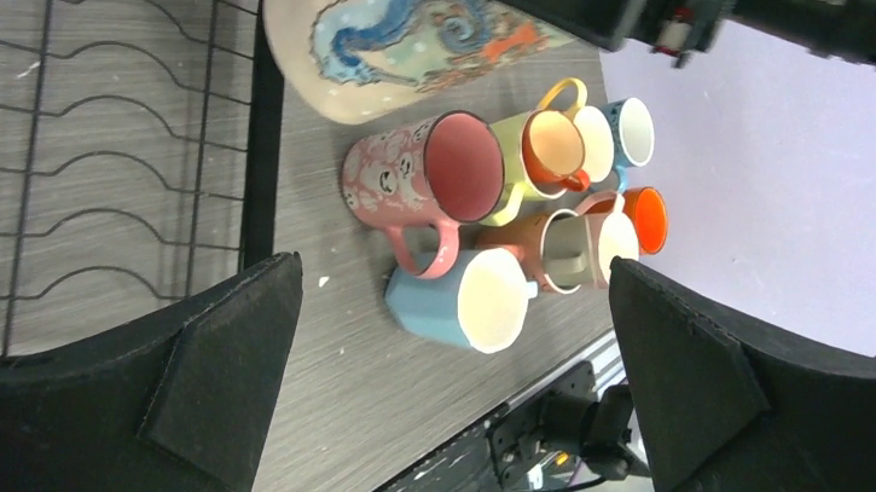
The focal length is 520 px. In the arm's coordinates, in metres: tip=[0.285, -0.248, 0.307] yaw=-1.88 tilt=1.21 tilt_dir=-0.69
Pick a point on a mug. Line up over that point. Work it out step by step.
Mug: pixel (422, 172)
Going straight down, the gripper lands at: (158, 286)
Offset right in the picture ≈ 0.130 m
Offset up in the picture ≈ 0.082 m
Picture right, in the arm's axes = (cos(yaw), sin(yaw)) = (cos(-1.88), sin(-1.88)) = (-0.304, -0.953)
Picture up, in the arm's axes = (-sin(yaw), cos(yaw)) = (0.953, -0.304)
Move = offset right × picture right + offset up × picture up = 0.130 × (-0.304, -0.953) + 0.082 × (0.953, -0.304) = (0.039, -0.149) m
New position = tip + move = (0.285, -0.248) + (0.039, -0.149) = (0.324, -0.397) m
Distance to move = √(0.039² + (-0.149)²) = 0.154 m
Lined up already (within 0.02 m)? 0.154 ≥ 0.02, so no
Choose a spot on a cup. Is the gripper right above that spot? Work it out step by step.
Cup: pixel (460, 310)
Going straight down, the gripper lands at: (158, 286)
Offset right in the picture ≈ 0.178 m
Offset up in the picture ≈ -0.016 m
Picture right, in the arm's axes = (cos(yaw), sin(yaw)) = (cos(-1.88), sin(-1.88)) = (-0.304, -0.953)
Picture up, in the arm's axes = (-sin(yaw), cos(yaw)) = (0.953, -0.304)
Move = offset right × picture right + offset up × picture up = 0.178 × (-0.304, -0.953) + (-0.016) × (0.953, -0.304) = (-0.069, -0.165) m
New position = tip + move = (0.285, -0.248) + (-0.069, -0.165) = (0.216, -0.413) m
Distance to move = √((-0.069)² + (-0.165)²) = 0.179 m
Lined up (within 0.02 m)? 0.179 ≥ 0.02, so no
